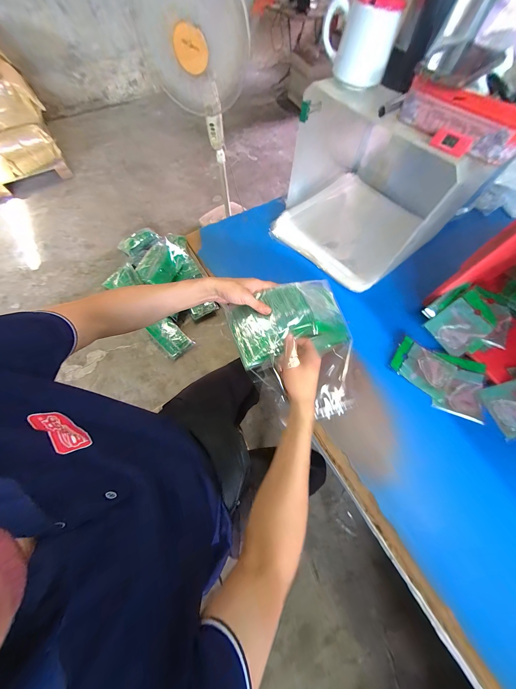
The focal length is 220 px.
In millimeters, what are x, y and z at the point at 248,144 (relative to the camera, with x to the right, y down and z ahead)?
(-88, -1805, 1973)

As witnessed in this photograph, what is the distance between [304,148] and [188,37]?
2.491ft

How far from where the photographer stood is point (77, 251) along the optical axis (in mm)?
1608

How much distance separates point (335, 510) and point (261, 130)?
295.2 cm

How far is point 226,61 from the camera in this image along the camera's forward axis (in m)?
0.865

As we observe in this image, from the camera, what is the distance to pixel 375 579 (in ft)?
2.920

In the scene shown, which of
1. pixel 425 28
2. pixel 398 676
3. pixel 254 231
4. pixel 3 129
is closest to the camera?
pixel 425 28

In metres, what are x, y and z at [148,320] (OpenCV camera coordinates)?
(-0.220, -0.047, 0.440)

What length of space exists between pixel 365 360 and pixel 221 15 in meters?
1.289

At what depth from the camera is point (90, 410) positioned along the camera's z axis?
0.287 meters

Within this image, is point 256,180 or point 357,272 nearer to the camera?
point 357,272

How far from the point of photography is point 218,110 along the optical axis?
100.8 cm

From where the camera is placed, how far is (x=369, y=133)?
64.4cm

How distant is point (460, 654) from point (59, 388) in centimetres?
70.6

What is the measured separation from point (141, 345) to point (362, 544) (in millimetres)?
1485

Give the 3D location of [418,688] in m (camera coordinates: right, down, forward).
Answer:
(0.583, 1.250, 0.794)

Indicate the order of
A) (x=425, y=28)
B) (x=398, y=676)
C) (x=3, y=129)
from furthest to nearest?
(x=3, y=129) > (x=398, y=676) > (x=425, y=28)

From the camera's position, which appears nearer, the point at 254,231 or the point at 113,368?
the point at 254,231

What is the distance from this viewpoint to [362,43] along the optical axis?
372mm

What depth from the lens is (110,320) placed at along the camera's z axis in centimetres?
39.8

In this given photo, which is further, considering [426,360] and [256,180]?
[256,180]

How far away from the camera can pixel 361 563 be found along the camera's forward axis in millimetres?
923

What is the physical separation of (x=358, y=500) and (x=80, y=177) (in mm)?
2876
